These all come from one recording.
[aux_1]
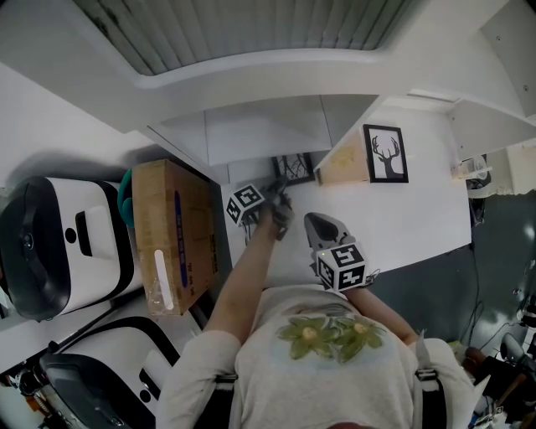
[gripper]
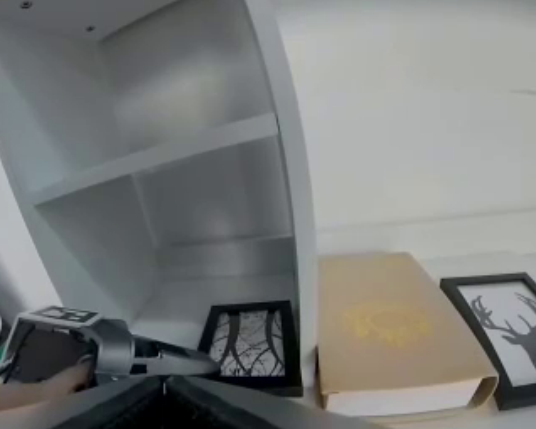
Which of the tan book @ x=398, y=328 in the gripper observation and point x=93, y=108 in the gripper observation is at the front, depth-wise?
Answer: The tan book @ x=398, y=328 in the gripper observation
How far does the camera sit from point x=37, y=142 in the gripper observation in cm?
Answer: 21.9 centimeters
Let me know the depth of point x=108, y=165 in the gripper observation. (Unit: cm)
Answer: 18.9 centimeters
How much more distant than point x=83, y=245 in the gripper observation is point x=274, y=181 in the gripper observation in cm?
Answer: 17.1 centimeters
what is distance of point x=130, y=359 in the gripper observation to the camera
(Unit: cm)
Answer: 15.7 centimeters
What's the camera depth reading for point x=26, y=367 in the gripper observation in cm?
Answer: 11.8 centimeters
